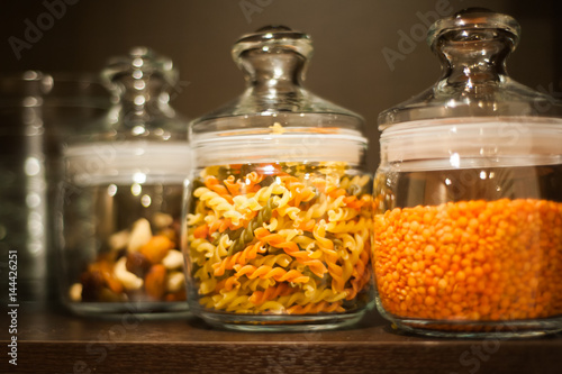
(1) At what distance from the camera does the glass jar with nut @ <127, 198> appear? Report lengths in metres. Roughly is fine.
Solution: The glass jar with nut @ <127, 198> appears at a camera distance of 0.59 meters.
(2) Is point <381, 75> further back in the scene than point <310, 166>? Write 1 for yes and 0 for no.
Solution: 1
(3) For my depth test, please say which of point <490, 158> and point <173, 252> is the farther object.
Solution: For point <490, 158> versus point <173, 252>, the deeper object is point <173, 252>.
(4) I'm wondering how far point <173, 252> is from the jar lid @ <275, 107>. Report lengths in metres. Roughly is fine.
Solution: The estimated distance from point <173, 252> to the jar lid @ <275, 107> is 0.11 meters.
